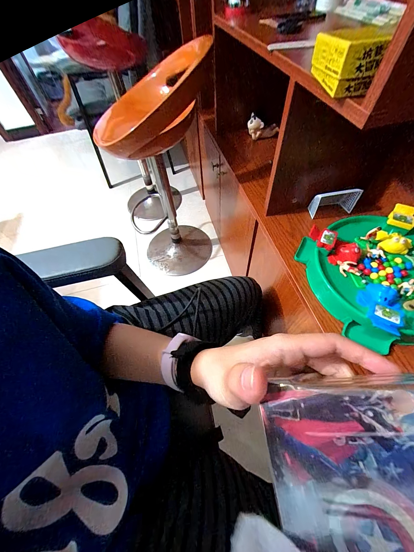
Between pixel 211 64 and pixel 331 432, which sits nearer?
pixel 331 432

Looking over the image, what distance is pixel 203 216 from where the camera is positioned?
4.546 feet

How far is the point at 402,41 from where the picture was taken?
0.693 ft

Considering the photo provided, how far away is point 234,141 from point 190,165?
72.8cm

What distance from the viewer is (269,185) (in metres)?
0.56

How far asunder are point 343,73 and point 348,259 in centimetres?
32.8

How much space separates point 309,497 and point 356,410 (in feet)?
0.14

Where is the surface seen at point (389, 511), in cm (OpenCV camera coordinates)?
(7.0, 9.0, 8.3)

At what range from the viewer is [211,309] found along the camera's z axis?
0.48 m

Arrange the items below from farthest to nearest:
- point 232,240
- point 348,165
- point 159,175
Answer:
point 232,240
point 159,175
point 348,165

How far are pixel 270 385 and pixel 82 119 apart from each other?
1761mm

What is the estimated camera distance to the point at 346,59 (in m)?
0.25

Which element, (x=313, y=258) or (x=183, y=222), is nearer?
(x=313, y=258)

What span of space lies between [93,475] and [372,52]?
21.38 inches

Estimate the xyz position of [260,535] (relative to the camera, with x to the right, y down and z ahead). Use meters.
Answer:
(0.024, 0.118, 0.098)

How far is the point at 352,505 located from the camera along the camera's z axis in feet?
0.29

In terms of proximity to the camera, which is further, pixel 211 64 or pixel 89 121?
pixel 89 121

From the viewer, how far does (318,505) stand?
0.307 ft

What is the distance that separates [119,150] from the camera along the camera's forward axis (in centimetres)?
63.4

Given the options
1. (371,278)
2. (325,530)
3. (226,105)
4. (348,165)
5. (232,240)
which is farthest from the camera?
(232,240)

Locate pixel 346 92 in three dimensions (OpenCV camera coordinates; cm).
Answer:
(17.9, -23.5, 27.8)

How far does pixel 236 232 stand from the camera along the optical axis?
1244 mm

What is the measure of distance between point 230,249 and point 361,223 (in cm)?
83.8
